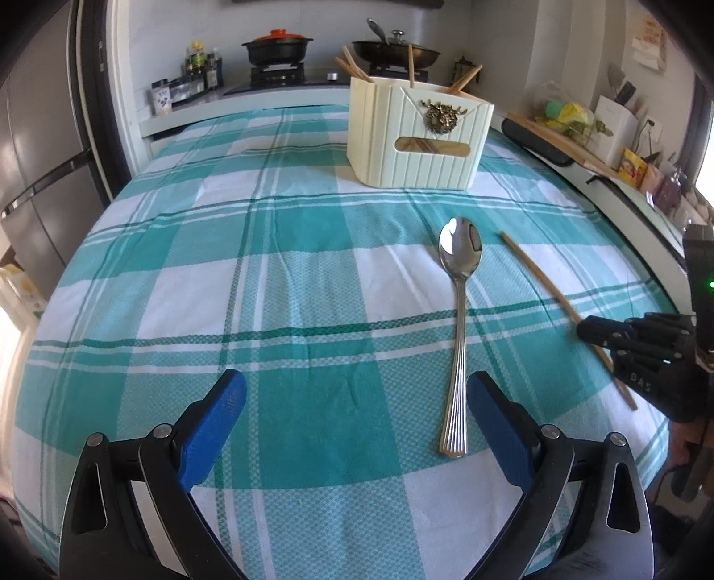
Is the surface at 216,507 in front of the surface at 177,201, as seen from the camera? Write 1 for yes and 0 for no.
Answer: 1
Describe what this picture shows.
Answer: A gripper is over a kitchen table covered with a teal and white checked cloth, with a metal spoon, a wooden chopstick and a cream utensil holder on it, and a stove with pans in the background.
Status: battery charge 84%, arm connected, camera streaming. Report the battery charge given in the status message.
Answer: The battery charge is 84%.
The cream utensil holder @ 417,134 or the steel spoon @ 460,285, which one's closer? Reply in plain English.
Answer: Depth-wise, of the steel spoon @ 460,285 and the cream utensil holder @ 417,134, the nearer is the steel spoon.
I want to know how far the surface at 386,314 is from the camera. Use inches. Reply in plain English.
Answer: From the lens, the surface at 386,314 is about 7.4 inches away.
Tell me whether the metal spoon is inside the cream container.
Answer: No, the metal spoon is lying on the tablecloth.
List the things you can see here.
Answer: A metal spoon, a wooden chopstick, a cream utensil holder, a checked tablecloth, pans on a stove, bottles and gripper parts.
